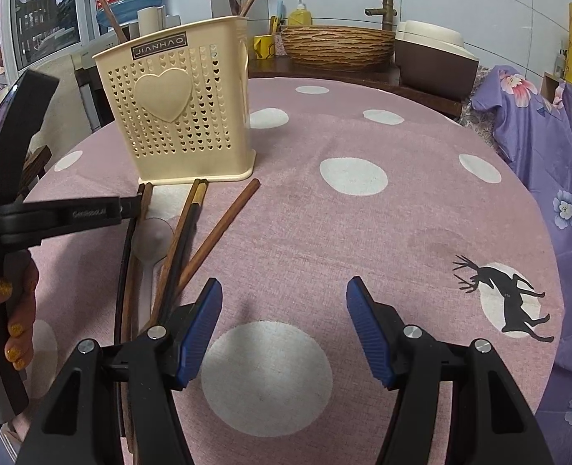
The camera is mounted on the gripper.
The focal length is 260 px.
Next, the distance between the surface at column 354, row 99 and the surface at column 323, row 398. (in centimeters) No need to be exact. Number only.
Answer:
48
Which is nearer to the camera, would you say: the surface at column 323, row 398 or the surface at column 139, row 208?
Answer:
surface at column 323, row 398
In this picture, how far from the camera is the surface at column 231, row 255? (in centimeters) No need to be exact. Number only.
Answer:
18
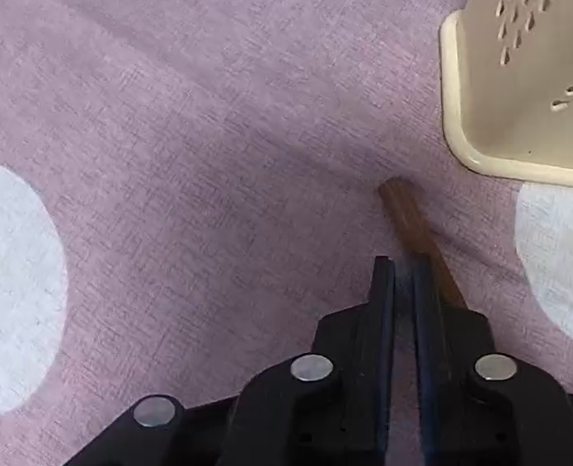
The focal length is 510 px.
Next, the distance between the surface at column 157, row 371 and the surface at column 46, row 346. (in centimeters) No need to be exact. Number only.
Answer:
3
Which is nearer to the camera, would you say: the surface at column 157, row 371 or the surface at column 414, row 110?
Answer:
surface at column 157, row 371
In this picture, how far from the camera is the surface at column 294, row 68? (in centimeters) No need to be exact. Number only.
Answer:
15
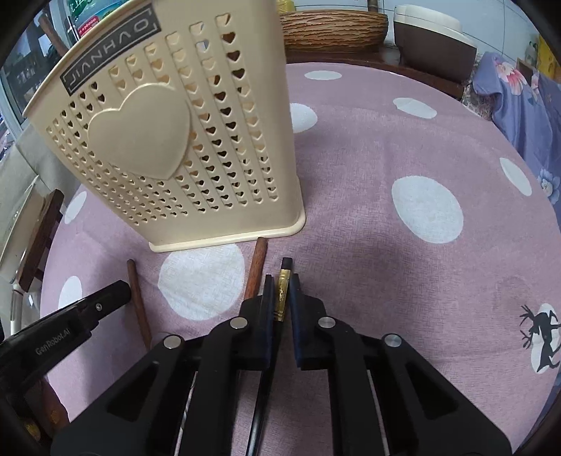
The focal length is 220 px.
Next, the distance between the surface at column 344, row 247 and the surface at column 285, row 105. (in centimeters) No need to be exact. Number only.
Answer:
10
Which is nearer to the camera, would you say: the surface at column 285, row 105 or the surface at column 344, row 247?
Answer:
surface at column 285, row 105
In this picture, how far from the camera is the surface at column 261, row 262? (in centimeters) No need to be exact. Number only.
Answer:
14
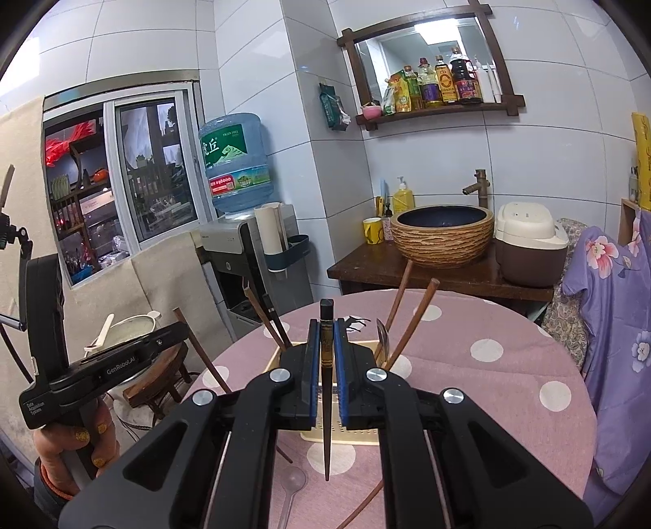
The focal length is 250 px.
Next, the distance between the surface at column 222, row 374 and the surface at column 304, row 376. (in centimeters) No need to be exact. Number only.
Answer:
51
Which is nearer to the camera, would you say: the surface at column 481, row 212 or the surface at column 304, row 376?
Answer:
surface at column 304, row 376
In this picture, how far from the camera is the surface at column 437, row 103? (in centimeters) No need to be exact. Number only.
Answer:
78
